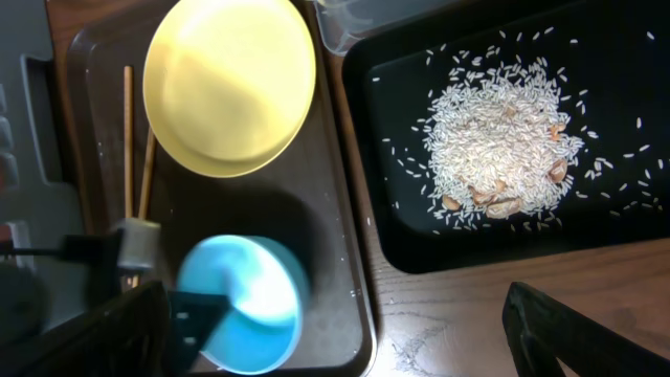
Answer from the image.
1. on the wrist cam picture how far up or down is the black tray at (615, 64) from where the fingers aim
2 in up
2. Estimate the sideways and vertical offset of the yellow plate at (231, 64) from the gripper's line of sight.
4 in to the left, then 2 in up
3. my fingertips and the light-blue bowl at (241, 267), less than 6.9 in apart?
no
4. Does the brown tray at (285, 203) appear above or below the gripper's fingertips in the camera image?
above
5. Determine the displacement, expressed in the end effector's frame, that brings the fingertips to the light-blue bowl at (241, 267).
3 in to the left, then 5 in down, then 7 in forward
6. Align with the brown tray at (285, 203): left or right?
left
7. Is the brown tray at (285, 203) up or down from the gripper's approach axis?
down
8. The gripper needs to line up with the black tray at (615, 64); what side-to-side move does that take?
8 in to the right
